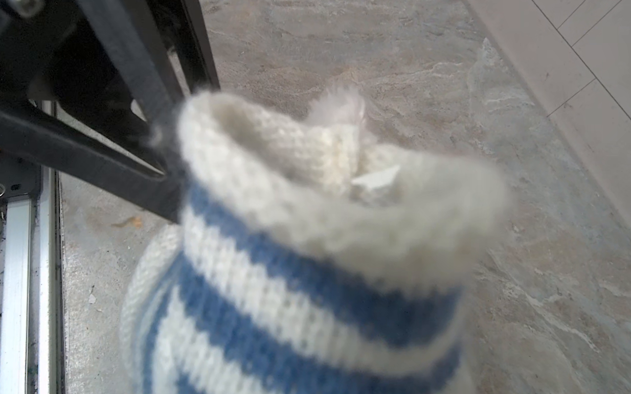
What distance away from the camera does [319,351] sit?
6.4 cm

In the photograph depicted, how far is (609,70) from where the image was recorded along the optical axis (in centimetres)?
52.6

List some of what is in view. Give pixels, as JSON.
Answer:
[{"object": "shirt", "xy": [295, 298]}]

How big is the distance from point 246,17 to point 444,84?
0.335 meters

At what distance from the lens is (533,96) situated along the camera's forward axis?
622 millimetres

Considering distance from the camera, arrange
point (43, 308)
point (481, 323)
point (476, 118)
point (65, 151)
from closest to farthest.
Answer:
point (65, 151) → point (43, 308) → point (481, 323) → point (476, 118)

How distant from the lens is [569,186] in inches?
21.12

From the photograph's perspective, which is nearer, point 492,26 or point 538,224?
point 538,224

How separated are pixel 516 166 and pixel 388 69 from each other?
0.233 metres

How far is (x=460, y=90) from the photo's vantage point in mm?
570

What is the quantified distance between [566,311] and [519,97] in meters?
0.322

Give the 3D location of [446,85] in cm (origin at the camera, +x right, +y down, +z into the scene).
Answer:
(20.8, -17.0, 56.7)

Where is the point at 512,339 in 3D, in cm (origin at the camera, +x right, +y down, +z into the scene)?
(21.9, 14.9, 41.6)

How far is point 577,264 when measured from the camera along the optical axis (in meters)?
0.481

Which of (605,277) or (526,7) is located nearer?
(605,277)

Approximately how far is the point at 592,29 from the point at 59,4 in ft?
2.238

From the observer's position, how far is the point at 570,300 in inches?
17.95

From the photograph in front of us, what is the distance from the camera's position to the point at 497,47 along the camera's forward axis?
0.648 meters
